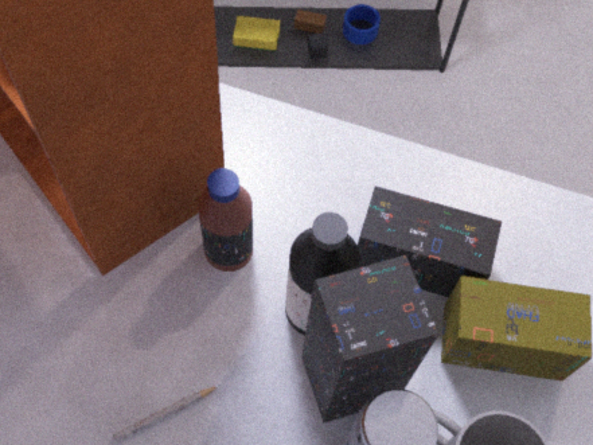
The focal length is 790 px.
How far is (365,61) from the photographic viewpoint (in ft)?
6.690

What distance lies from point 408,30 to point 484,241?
140.2 centimetres

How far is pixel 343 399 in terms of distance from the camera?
28.00 inches

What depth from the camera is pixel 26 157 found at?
2.920ft

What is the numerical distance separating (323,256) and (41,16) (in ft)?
0.989

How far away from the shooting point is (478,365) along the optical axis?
80.2 cm

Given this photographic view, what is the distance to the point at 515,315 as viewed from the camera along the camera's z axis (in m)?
0.754

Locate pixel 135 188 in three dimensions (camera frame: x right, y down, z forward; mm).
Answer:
(-153, -32, 747)

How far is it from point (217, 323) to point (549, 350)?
32.4 centimetres

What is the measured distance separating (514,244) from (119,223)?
42.4 centimetres

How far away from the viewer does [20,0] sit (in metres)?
0.485

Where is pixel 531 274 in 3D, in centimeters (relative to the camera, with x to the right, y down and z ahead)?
(25.0, 5.6, 86.1)

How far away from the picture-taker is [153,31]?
0.593 meters

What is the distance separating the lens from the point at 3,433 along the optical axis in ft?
2.489

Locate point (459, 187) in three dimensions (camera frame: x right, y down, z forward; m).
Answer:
(0.182, -0.039, 0.906)

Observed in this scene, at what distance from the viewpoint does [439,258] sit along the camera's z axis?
0.779 metres
